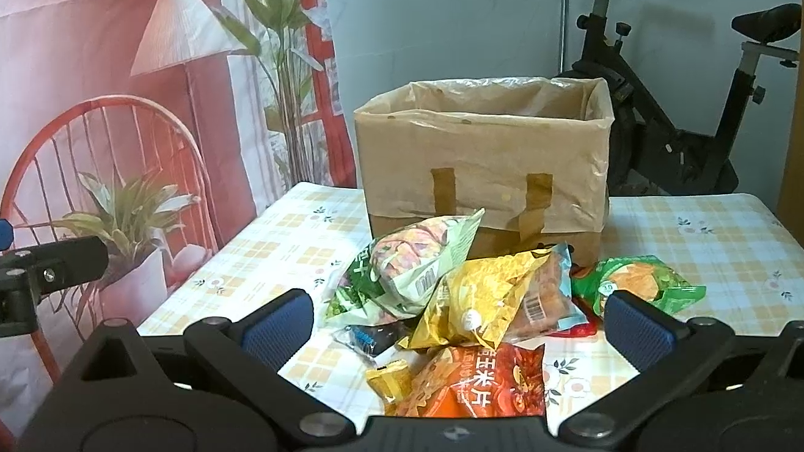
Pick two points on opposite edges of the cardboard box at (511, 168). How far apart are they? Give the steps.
Actual size ≈ 29.7 cm
Edges: (358, 163), (607, 172)
Size in pixels = √((607 − 358)² + (172 − 163)²) = 249 px
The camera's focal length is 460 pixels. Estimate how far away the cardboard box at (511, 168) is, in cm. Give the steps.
Distance from the camera = focal length × actual size ÷ size in pixels = 460 × 29.7 ÷ 249 = 54.9 cm
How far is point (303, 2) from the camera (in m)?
0.938
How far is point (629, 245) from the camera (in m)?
0.622
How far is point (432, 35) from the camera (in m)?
1.559
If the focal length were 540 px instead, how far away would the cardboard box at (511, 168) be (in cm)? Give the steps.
Distance from the camera = focal length × actual size ÷ size in pixels = 540 × 29.7 ÷ 249 = 64.4 cm
